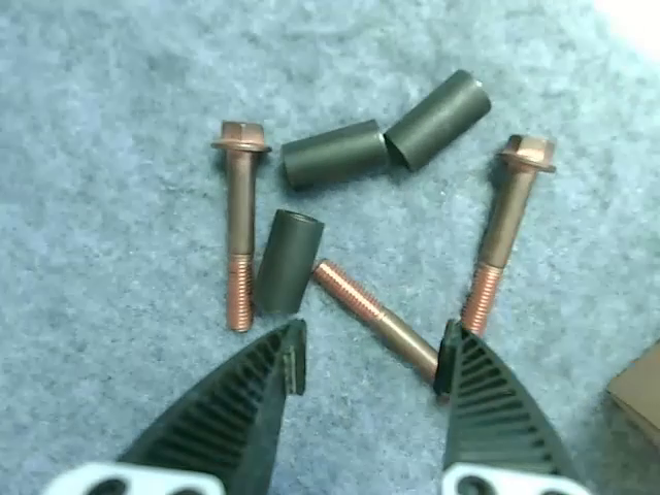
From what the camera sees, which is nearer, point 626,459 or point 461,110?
point 461,110

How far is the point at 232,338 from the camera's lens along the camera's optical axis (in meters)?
0.175

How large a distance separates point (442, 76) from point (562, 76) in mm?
42

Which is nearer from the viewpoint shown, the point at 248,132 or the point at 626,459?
the point at 248,132

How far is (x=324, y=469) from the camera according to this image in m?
0.181

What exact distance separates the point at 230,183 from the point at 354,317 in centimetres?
6.6

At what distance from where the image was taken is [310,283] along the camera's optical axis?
17.2 centimetres

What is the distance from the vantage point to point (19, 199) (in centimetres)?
16.9

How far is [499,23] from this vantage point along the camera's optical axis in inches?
6.35

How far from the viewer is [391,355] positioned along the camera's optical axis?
175mm

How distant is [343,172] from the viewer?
0.155 meters

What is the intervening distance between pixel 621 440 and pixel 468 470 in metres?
0.141

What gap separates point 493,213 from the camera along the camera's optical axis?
6.49 inches

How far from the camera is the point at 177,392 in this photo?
6.98 inches

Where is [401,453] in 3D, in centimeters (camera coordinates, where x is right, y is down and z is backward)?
(2.3, 7.9, -18.0)

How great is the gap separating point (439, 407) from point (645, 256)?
9.4cm

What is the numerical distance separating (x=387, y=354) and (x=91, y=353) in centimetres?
11.1

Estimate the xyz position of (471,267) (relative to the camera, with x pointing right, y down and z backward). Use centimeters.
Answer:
(4.8, 0.7, -17.1)

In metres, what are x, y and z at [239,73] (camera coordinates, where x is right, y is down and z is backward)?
(-0.036, -0.061, -0.164)

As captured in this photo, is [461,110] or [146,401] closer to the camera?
[461,110]

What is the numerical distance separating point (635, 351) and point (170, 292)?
175 millimetres
